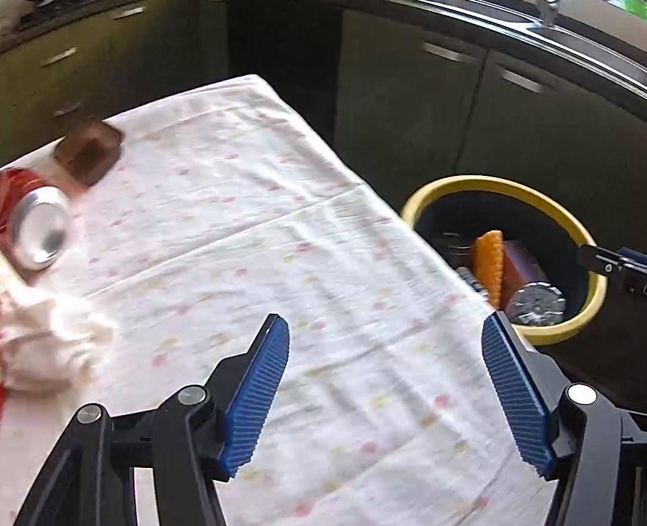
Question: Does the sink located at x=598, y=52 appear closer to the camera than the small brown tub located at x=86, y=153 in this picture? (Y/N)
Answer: N

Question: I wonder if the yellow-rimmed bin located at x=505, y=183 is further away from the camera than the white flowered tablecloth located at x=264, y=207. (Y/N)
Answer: Y

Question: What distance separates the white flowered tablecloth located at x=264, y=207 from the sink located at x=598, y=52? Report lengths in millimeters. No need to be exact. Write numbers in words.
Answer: nine hundred sixty-five millimetres

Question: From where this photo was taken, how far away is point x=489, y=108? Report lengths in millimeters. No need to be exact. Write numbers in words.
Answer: six hundred fifty-four millimetres

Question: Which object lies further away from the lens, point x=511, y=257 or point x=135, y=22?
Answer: point x=135, y=22

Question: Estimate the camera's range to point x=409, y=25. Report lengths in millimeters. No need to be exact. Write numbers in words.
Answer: six hundred seventy-four millimetres

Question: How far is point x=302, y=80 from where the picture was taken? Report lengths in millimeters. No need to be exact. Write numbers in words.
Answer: one thousand thirty-two millimetres

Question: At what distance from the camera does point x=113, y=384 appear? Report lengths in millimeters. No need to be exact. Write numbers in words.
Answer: one hundred ninety-five millimetres

